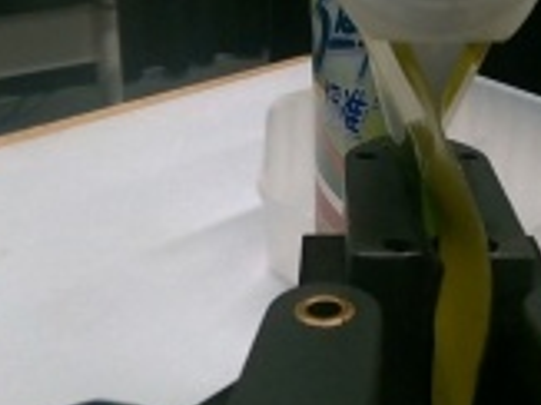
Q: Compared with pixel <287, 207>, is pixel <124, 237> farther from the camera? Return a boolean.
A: true
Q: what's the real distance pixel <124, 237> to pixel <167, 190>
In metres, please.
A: ~0.057 meters
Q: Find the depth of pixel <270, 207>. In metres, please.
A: ~0.366 meters
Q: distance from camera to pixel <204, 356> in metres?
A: ~0.337 meters
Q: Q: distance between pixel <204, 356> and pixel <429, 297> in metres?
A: ~0.268 meters
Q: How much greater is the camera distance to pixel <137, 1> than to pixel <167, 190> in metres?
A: ~1.492 meters
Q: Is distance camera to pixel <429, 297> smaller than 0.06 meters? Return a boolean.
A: false
